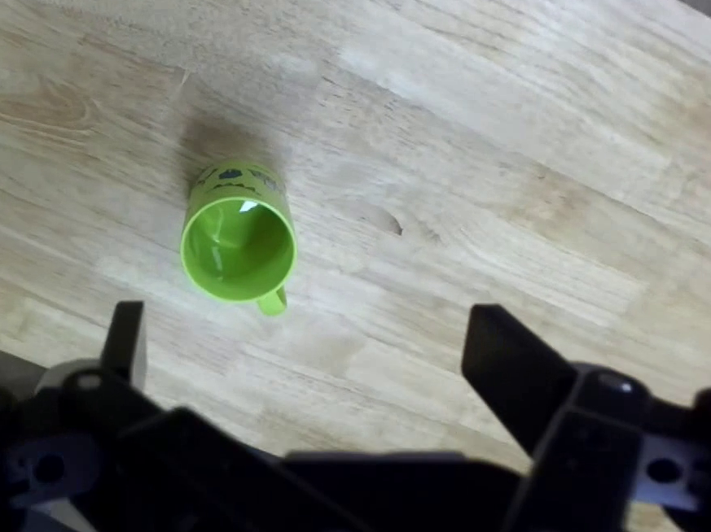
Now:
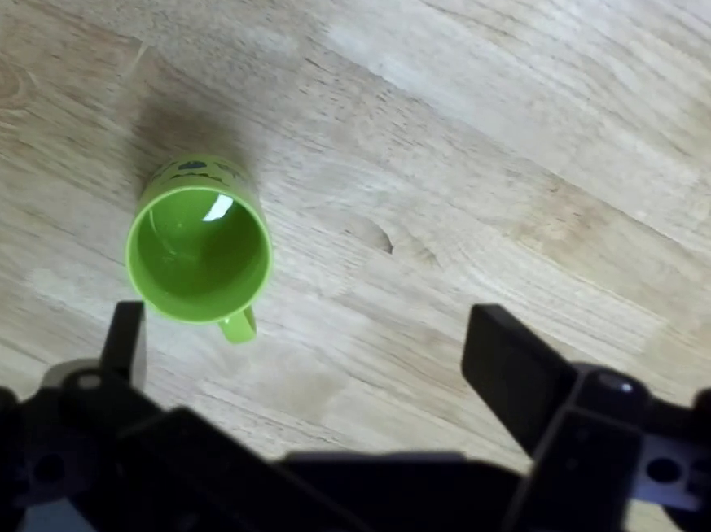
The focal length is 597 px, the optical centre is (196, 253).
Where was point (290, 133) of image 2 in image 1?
[311, 139]
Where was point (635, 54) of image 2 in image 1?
[611, 60]
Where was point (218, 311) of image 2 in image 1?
[255, 292]
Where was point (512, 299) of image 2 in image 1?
[507, 270]
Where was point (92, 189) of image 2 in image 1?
[147, 191]
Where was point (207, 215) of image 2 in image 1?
[243, 206]
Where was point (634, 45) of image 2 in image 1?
[609, 52]
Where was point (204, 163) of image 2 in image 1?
[239, 172]
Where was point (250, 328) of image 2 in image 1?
[281, 303]
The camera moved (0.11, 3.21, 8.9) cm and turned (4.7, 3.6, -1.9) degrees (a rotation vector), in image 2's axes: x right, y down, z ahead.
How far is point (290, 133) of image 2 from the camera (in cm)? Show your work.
Match in image 1: (311, 139)
Lens distortion: small
Corrected for the turn = (311, 139) rotated by (-4.7, -3.6, 1.9) degrees = (274, 193)
Parallax in y = 193 - 133 = 60 px
Pixels from centre = 193 - 253 = -60 px
Depth = (focal length × move down - pixels from centre × move ahead) / parallax = (597 × 3.21 - (-60) × 8.9) / 60 = (1916.37 - (-534)) / 60 = 2450.37 / 60 = 40.8 cm
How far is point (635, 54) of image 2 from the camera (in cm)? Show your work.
Match in image 1: (611, 60)
Lens distortion: small
Corrected for the turn = (611, 60) rotated by (-4.7, -3.6, 1.9) degrees = (555, 132)
Parallax in x = 555 - 635 = -80 px
Pixels from centre = 555 - 196 = 359 px
Depth = (focal length × move right - pixels from centre × move ahead) / parallax = (597 × 0.11 - 359 × 8.9) / (-80) = (65.67 - 3195.1) / (-80) = -3129.43 / (-80) = 39.1 cm
